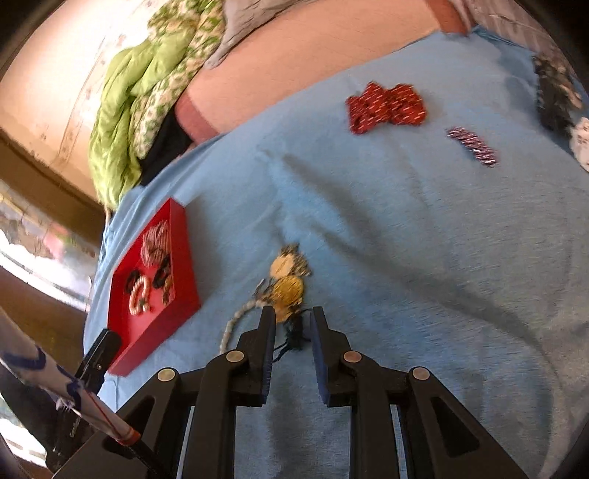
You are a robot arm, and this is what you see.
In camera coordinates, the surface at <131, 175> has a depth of 23.4 inches.
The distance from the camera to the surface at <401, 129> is 7.4 inches.
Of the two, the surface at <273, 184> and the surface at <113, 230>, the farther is the surface at <113, 230>.
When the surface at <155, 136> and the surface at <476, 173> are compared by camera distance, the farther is the surface at <155, 136>.
